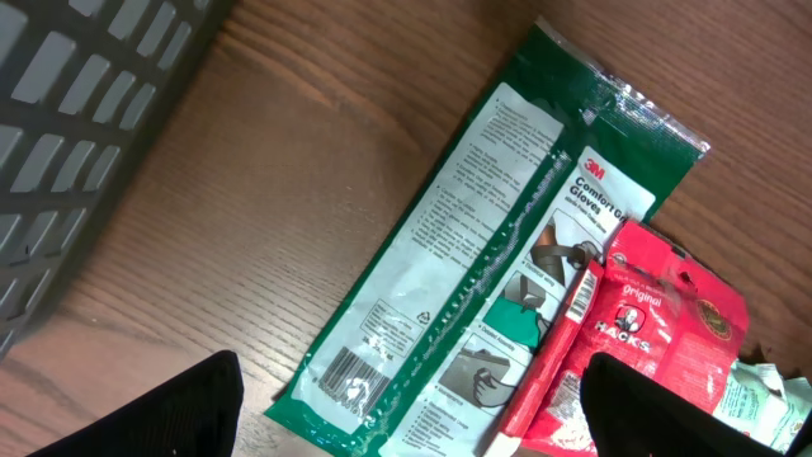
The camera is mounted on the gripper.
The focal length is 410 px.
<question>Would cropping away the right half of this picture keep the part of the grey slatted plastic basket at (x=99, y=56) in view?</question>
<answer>Yes</answer>
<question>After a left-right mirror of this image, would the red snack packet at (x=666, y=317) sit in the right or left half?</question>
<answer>Left</answer>
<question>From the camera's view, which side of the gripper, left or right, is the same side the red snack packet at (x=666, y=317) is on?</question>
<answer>Right</answer>
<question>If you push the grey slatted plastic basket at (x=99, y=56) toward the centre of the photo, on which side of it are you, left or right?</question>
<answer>Left</answer>
